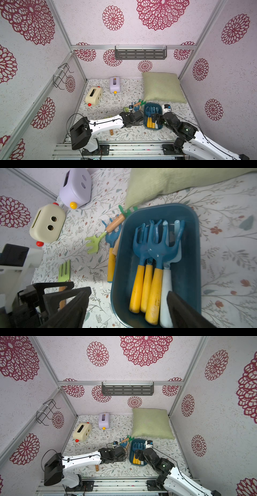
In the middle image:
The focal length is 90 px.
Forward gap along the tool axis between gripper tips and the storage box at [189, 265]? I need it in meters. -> 0.092 m
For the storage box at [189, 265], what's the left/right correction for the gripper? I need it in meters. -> right 0.129 m
